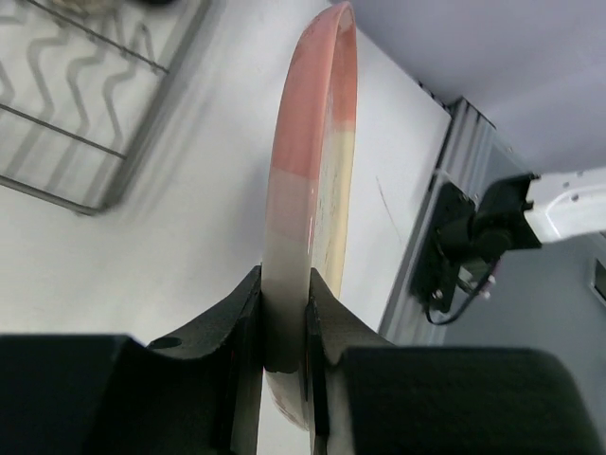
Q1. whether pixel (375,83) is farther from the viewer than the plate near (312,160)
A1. Yes.

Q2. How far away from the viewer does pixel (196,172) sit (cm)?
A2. The camera is 40cm from pixel (196,172).

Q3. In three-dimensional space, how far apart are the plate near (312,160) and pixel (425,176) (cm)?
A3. Looks like 51cm.

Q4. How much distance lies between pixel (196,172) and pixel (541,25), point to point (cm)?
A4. I'd say 52cm.

